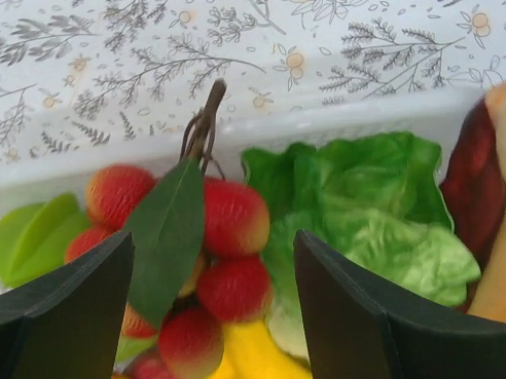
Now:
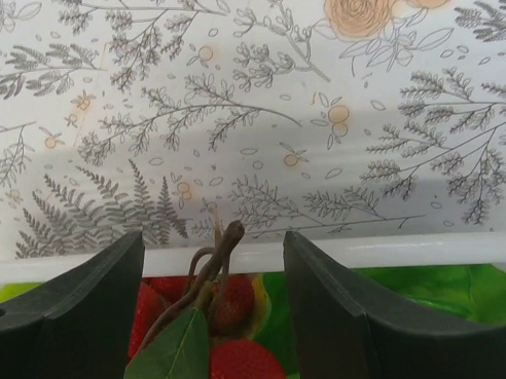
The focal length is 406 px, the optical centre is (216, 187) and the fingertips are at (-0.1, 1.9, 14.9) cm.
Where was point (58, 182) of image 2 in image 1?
[54, 138]
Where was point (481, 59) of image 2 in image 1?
[399, 10]
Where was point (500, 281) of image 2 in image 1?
[428, 149]
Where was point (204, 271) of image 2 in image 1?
[195, 132]
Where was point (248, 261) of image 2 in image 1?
[229, 131]
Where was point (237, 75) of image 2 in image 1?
[211, 33]
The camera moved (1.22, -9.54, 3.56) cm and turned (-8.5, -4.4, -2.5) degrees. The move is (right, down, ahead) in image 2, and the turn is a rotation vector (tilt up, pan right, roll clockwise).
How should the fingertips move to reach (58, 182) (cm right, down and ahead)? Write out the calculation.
Same point in image 1: (54, 138)
Lens distortion: small
Corrected for the turn = (54, 138) rotated by (8.5, 4.4, 2.5) degrees = (88, 71)
Shift in y = 71 − 182 = -111 px
Pixels from centre = 71 − 187 = -116 px
Depth = (focal length × move down − pixels from centre × move ahead) / shift = (406 × (-9.54) − (-116) × 3.56) / (-111) = (-3873.24 − (-412.96)) / (-111) = -3460.28 / (-111) = 31.2 cm
Right of the camera = (x − centre x) × depth / focal length = (58 − 216) × 31.2 / 406 = -12.1 cm
Down from the camera = (y − centre y) × depth / focal length = (182 − 187) × 31.2 / 406 = -0.4 cm
From the fingertips = (right, down, depth) − fingertips = (-12.1, -0.4, 31.2) − (-0.1, 1.9, 14.9) = (-12.0, -2.3, 16.3) cm
If I closed now, would that point be between the fingertips? no
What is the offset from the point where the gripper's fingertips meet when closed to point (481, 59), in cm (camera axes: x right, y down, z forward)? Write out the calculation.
Same point in image 1: (399, 10)
Lens distortion: small
Corrected for the turn = (399, 10) rotated by (8.5, 4.4, 2.5) degrees = (465, -67)
Shift in y = -67 − 59 = -126 px
Pixels from centre = -67 − 187 = -254 px
Depth = (focal length × move down − pixels from centre × move ahead) / shift = (406 × (-9.54) − (-254) × 3.56) / (-126) = (-3873.24 − (-904.24)) / (-126) = -2969 / (-126) = 23.6 cm
Right of the camera ≈ 15.7 cm
Down from the camera ≈ -7.6 cm
From the fingertips = (right, down, depth) − fingertips = (15.7, -7.6, 23.6) − (-0.1, 1.9, 14.9) = (15.8, -9.5, 8.7) cm
If I closed now, would that point be between the fingertips? no
